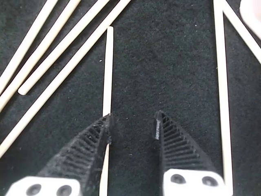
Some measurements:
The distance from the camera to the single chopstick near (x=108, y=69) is 14.1 centimetres.
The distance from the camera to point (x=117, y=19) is 14.4 centimetres.
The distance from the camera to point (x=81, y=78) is 14.1 centimetres.
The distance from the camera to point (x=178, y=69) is 14.2 centimetres.
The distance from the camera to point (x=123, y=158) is 13.8 centimetres.
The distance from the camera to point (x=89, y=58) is 14.2 centimetres.
